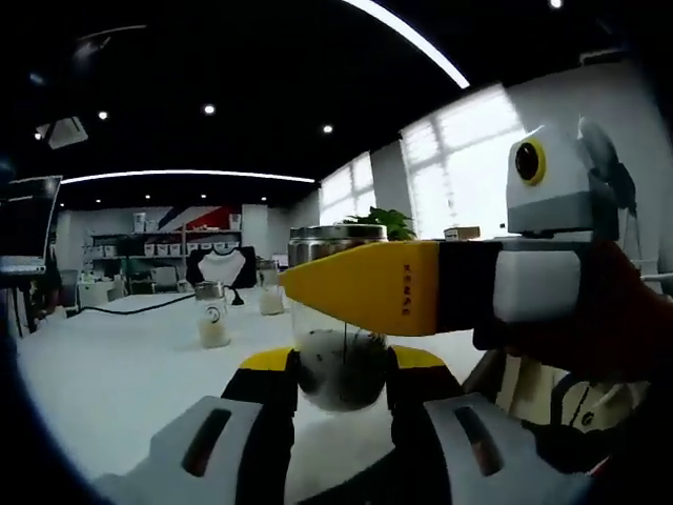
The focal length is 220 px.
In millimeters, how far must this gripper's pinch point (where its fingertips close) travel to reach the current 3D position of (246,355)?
168

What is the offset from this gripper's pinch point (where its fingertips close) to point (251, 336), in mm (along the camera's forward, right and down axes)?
(177, -139, 80)

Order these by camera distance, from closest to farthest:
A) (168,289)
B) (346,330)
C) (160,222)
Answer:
(346,330) → (168,289) → (160,222)

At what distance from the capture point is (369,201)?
3.454 metres

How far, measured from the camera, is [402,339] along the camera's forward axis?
0.842 ft

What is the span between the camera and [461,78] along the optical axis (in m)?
1.481

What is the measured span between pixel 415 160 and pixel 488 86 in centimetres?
147.1

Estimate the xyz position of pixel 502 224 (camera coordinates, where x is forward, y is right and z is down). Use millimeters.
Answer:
(895, 793, -132)

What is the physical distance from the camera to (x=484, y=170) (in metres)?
1.927

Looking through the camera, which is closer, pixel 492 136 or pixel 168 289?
pixel 492 136

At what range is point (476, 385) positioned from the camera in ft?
0.446

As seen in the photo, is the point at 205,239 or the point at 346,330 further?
the point at 205,239

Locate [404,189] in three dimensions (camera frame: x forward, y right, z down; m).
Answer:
(2.818, 0.815, -0.821)

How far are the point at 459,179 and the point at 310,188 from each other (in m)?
3.526

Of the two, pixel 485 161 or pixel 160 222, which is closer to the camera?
pixel 485 161

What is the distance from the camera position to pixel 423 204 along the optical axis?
2.642 meters

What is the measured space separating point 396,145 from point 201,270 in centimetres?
287.9

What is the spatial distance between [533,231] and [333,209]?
428.5 centimetres

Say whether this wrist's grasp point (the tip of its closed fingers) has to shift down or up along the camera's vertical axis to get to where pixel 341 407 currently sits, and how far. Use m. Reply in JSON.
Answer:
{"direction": "down", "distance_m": 0.022}

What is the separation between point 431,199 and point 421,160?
55.8cm

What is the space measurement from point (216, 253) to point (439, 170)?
249.4 cm

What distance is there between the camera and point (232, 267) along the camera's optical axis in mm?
1185

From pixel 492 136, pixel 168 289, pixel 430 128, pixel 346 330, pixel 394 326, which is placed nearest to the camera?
pixel 394 326

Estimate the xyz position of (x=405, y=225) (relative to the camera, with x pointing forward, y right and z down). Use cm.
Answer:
(101.3, 29.2, -12.0)

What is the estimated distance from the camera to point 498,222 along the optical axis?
185.6 centimetres

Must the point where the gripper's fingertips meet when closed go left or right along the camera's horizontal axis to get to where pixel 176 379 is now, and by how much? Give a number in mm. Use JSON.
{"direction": "left", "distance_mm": 157}

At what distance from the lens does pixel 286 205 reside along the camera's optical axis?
227.93 inches
